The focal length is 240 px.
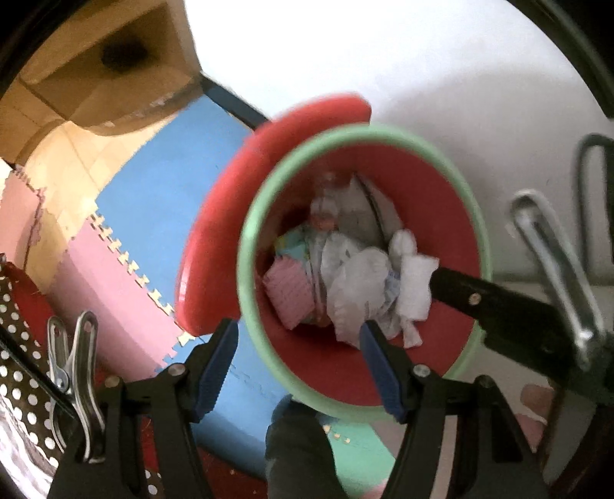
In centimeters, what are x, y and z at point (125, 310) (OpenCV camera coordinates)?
(-53.9, 15.3, 58.0)

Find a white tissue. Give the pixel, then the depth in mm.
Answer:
[415,284], 256 mm

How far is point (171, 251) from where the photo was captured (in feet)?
1.977

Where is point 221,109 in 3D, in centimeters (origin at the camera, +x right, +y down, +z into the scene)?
(-24.8, -49.0, 61.4)

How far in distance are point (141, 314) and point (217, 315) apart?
58.5 cm

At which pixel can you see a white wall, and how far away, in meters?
[422,77], 0.187 meters

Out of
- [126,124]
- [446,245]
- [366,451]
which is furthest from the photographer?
[366,451]

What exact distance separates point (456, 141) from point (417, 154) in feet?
0.425

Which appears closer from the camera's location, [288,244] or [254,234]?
[254,234]

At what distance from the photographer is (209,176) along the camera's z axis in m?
0.615

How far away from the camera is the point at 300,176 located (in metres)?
0.188

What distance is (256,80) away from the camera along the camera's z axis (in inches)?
16.14

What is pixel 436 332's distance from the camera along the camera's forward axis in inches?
8.83

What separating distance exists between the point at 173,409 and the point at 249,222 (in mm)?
125

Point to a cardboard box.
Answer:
[115, 65]

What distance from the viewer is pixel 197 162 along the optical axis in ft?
1.998

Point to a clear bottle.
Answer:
[326,204]

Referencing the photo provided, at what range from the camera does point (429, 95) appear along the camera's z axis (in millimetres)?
204

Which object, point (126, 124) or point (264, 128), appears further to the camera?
point (126, 124)

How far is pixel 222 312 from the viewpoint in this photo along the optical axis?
0.634 ft

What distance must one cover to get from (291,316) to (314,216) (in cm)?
11.0
